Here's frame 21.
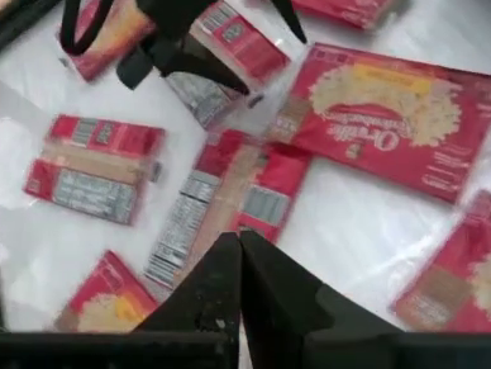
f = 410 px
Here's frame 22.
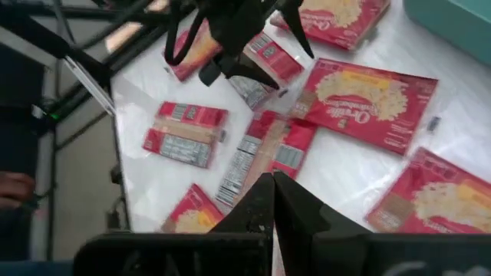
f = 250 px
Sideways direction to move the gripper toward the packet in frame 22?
right
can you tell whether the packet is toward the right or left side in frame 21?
right
